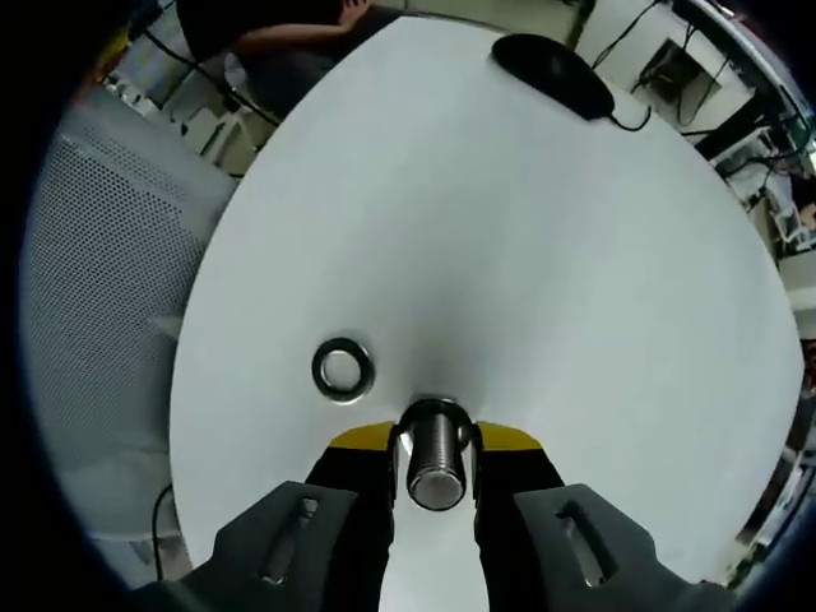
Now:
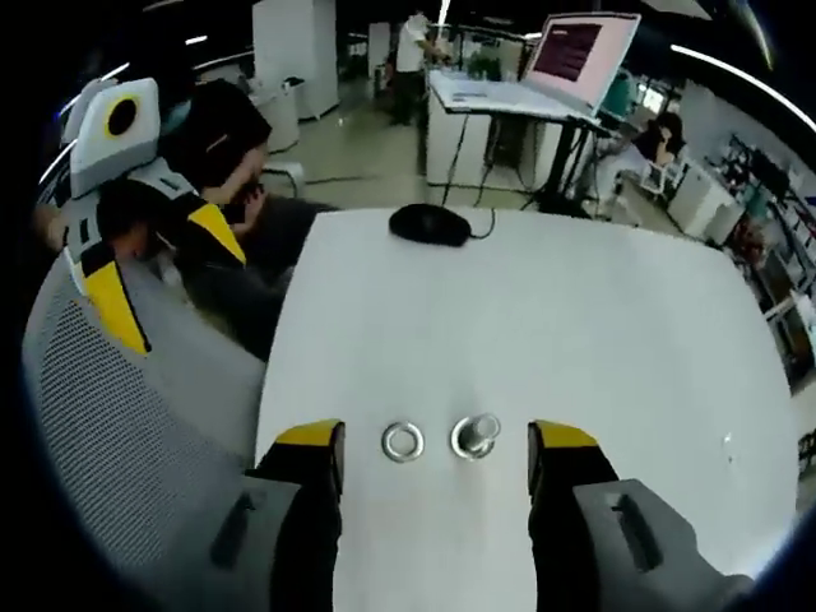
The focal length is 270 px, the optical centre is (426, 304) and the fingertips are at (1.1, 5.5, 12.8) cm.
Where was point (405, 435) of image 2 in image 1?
[353, 363]
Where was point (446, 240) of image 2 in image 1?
[574, 104]
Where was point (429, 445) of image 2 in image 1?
[375, 390]
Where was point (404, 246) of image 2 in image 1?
[506, 82]
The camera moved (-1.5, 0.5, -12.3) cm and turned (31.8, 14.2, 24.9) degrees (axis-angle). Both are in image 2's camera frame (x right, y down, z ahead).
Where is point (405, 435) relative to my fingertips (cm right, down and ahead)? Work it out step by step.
Match in image 1: (353, 363)
Lens distortion: small
Corrected for the turn = (353, 363) rotated by (-31.8, -14.2, -24.9) degrees = (320, 651)
Parallax in y = 651 − 435 = 216 px
Pixels from centre = 651 − 304 = 347 px
Depth = (focal length × move down − pixels from centre × move ahead) / parallax = (270 × 0.5 − 347 × (-12.3)) / 216 = (135 − (-4268.1)) / 216 = 4403.1 / 216 = 20.4 cm
Right of the camera ≈ -1.7 cm
Down from the camera ≈ 10.8 cm
Offset = (right, down, depth) − fingertips = (-1.7, 10.8, 20.4) − (1.1, 5.5, 12.8) = (-2.8, 5.3, 7.6) cm
Would closing now pinch that exact spot? no
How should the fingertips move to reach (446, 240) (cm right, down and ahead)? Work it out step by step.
Match in image 1: (574, 104)
Lens distortion: too large to triangulate
Depth by eye ≈ 34.7 cm
Right of the camera ≈ 2.7 cm
Down from the camera ≈ -8.5 cm
Offset = (right, down, depth) − fingertips = (2.7, -8.5, 34.7) − (1.1, 5.5, 12.8) = (1.6, -14.0, 21.9) cm
Would closing now pinch that exact spot? no
